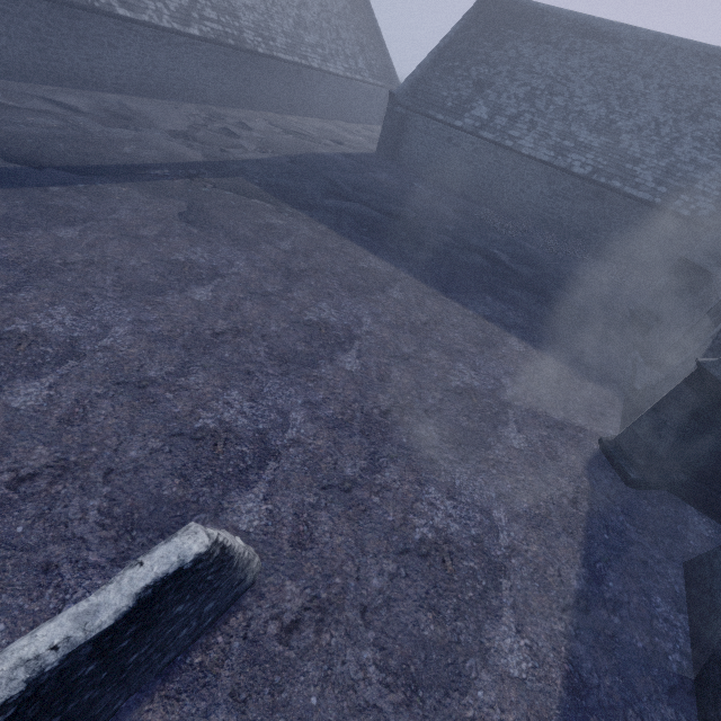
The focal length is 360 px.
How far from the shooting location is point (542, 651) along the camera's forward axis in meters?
4.05

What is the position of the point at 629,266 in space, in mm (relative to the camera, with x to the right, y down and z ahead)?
(13148, -4603, 17641)

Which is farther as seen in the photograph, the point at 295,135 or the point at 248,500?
the point at 295,135

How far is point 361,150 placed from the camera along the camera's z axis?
22297mm

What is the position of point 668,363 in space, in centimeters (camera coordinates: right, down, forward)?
(808, 7, 945)

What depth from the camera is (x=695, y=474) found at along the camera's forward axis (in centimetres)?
632

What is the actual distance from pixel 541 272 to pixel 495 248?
2.03m

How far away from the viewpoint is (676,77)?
17609 millimetres

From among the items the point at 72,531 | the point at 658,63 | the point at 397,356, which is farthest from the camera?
the point at 658,63

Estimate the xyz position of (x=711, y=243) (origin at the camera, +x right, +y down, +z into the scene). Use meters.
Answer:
(10.02, -3.33, 10.29)

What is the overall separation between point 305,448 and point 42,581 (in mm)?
2972

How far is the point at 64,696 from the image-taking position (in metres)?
2.07

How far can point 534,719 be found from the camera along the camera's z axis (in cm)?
359

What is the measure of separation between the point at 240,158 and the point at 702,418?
16397 millimetres

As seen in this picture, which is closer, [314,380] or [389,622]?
[389,622]

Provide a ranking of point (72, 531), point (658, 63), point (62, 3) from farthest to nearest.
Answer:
1. point (658, 63)
2. point (62, 3)
3. point (72, 531)

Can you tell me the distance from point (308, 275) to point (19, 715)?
8189 millimetres

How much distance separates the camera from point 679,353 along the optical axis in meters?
9.23

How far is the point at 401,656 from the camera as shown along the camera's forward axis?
3.68 meters

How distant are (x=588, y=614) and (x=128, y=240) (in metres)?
10.5

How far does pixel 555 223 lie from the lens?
61.5ft

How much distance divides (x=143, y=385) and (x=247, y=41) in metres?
24.7

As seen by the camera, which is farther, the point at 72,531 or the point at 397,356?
the point at 397,356
